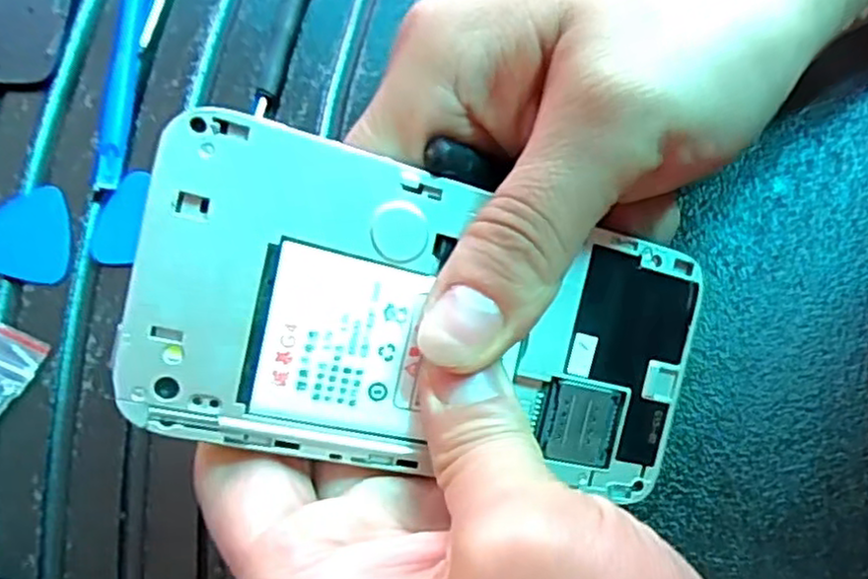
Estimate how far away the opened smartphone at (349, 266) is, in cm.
15.2
